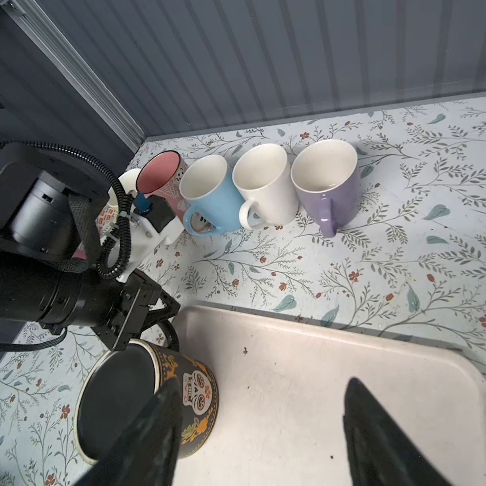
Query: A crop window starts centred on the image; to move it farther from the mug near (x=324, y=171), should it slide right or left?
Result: Left.
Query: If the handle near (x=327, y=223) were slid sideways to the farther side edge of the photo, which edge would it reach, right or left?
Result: Left.
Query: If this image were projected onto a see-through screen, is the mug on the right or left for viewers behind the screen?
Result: Left.
